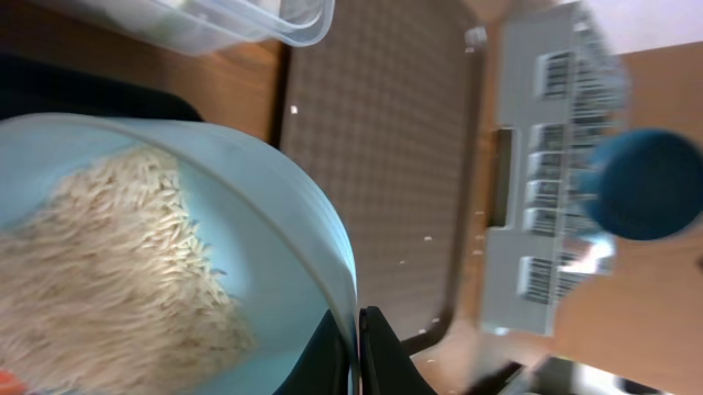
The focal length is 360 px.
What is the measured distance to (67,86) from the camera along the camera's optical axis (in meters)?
0.170

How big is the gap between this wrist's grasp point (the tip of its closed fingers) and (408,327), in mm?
339

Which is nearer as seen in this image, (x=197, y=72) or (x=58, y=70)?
(x=58, y=70)

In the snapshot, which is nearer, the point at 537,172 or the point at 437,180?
the point at 437,180

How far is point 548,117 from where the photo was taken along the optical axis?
1.604ft

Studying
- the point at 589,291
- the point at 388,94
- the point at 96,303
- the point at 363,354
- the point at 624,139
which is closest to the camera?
the point at 363,354

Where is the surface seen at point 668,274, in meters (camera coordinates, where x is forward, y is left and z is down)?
(0.827, -0.737, 0.180)

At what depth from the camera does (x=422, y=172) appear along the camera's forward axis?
0.402 meters

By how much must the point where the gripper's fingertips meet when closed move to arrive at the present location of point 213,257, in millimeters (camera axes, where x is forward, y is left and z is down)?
(29, 48, -13)

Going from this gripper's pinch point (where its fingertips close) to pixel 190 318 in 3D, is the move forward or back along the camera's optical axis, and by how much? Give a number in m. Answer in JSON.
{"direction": "forward", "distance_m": 0.028}

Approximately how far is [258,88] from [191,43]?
0.050 metres

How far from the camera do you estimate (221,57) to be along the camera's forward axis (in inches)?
8.87

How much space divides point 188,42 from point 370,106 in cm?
16.7

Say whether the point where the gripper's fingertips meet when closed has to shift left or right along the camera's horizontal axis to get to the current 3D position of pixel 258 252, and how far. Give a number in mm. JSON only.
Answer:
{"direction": "left", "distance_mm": 31}

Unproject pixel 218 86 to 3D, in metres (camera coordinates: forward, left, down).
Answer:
(0.225, 0.086, -0.071)

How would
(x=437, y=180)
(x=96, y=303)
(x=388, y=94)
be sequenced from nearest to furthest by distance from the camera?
(x=96, y=303) < (x=388, y=94) < (x=437, y=180)

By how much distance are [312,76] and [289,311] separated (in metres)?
0.208

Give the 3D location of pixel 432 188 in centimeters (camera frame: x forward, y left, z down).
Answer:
(42.0, -9.2, -1.2)

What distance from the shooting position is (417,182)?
0.398m

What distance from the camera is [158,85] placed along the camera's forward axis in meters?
0.201

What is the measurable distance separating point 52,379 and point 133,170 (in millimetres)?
71

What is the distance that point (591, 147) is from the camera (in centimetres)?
67.8

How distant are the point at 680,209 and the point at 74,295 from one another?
2.584 ft

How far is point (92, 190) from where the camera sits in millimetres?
114

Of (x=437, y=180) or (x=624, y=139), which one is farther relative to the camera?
(x=624, y=139)

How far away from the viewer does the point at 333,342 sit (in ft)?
0.233

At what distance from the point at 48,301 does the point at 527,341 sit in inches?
33.12
